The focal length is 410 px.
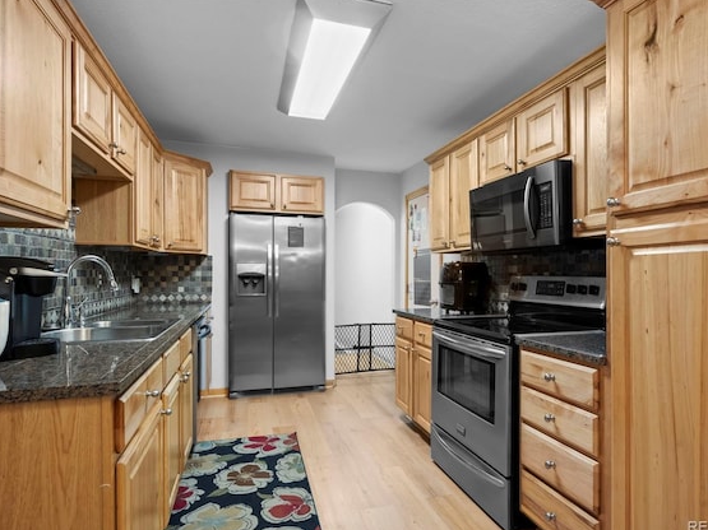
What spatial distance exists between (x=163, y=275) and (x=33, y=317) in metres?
2.58

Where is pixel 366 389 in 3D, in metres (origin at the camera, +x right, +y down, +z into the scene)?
(0.13, 1.28, 4.23)

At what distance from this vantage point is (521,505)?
6.11ft

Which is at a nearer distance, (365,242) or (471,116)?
(471,116)

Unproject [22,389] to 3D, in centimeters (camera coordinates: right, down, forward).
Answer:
(-81, 31, 103)

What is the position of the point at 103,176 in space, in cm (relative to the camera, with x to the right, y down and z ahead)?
(-146, -52, 244)

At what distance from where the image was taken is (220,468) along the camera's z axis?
2.53 metres

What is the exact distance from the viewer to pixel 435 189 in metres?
3.42

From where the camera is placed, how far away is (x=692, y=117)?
1149 millimetres

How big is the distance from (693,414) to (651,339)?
234mm

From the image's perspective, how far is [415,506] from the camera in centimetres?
211

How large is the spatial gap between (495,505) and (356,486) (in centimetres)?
76

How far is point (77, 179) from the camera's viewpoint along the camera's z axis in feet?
8.33

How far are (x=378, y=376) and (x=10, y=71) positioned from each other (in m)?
4.21

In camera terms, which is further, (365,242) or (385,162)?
(365,242)

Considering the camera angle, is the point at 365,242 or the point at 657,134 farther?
the point at 365,242

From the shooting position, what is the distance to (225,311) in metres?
4.06

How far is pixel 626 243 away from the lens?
54.3 inches

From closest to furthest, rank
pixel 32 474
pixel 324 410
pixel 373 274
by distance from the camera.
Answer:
pixel 32 474 < pixel 324 410 < pixel 373 274

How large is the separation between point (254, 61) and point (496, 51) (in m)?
1.37

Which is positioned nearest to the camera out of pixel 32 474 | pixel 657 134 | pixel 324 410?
pixel 32 474

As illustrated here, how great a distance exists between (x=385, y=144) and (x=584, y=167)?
7.41ft

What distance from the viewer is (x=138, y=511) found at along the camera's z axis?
4.15 feet
